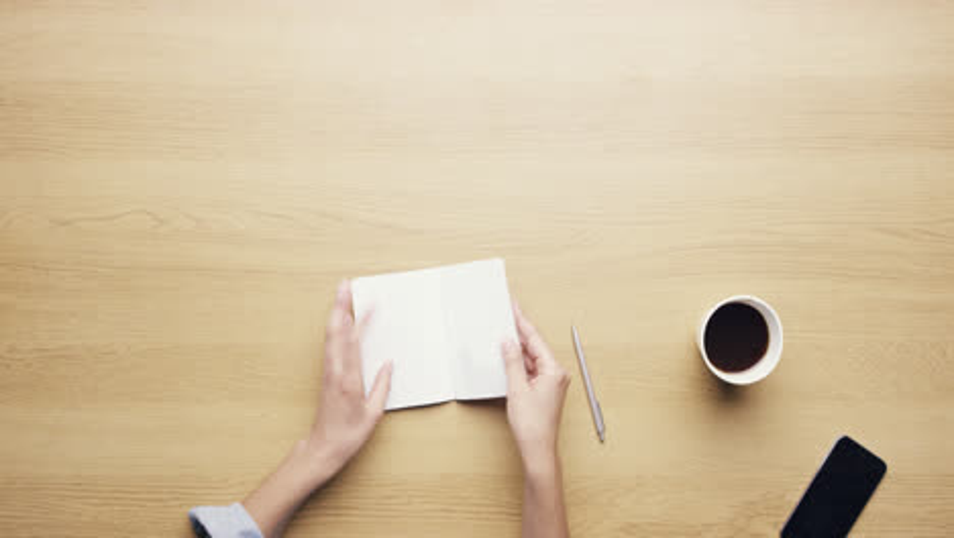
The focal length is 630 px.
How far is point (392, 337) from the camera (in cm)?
73.0
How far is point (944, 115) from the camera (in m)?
0.760
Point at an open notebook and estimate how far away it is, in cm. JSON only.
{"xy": [437, 331], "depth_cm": 73.0}
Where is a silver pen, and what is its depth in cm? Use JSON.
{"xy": [590, 388], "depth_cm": 72.5}
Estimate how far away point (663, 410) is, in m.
0.733
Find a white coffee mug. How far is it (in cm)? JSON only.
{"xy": [767, 355], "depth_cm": 68.8}
